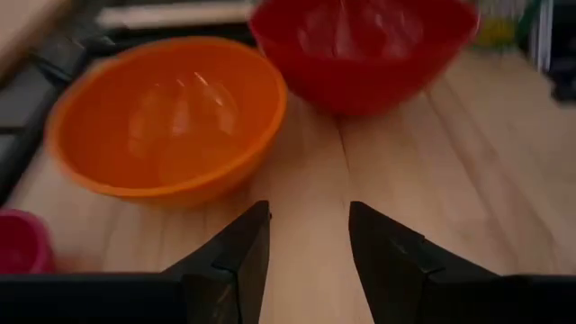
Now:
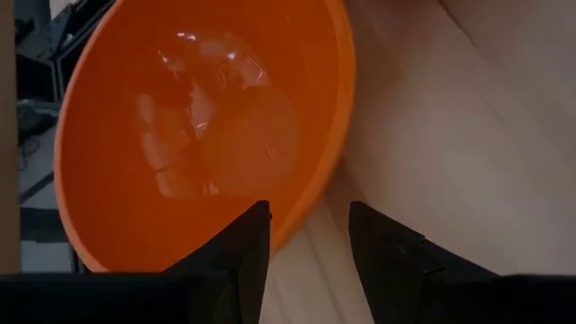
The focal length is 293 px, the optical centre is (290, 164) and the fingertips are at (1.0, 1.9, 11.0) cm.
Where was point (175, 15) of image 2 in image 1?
[201, 65]
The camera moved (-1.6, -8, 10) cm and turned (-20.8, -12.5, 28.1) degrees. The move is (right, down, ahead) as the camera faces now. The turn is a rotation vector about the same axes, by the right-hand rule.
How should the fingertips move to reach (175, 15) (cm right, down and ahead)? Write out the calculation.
In image 1: (201, 65)
Lens distortion: small
Corrected for the turn = (201, 65) rotated by (20.8, 12.5, -28.1) degrees = (189, -11)
Parallax in y = -11 - 15 = -26 px
Pixels from centre = -11 - 164 = -175 px
Depth = (focal length × move down - pixels from centre × move ahead) / parallax = (293 × (-8) - (-175) × 10) / (-26) = (-2344 - (-1750)) / (-26) = -594 / (-26) = 22.8 cm
Right of the camera ≈ -9.0 cm
Down from the camera ≈ -11.8 cm
From the fingertips = (right, down, depth) - fingertips = (-9.0, -11.8, 22.8) - (1.0, 1.9, 11.0) = (-10.0, -13.7, 11.8) cm
Would closing now pinch that exact spot? no
